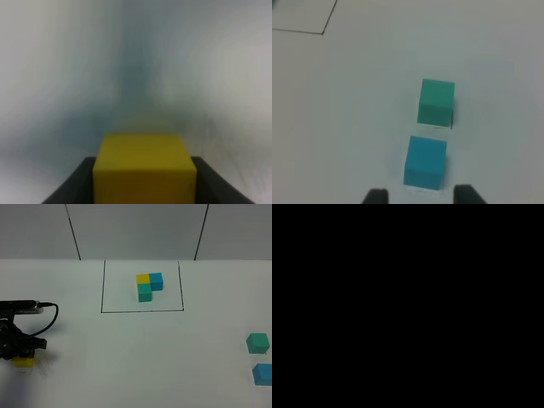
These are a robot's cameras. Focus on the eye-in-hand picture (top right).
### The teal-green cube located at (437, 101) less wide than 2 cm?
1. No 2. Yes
1.

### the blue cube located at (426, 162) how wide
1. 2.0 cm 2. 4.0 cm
2.

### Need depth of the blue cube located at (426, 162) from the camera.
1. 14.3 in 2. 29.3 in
1.

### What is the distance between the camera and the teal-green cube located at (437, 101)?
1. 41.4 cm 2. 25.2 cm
1.

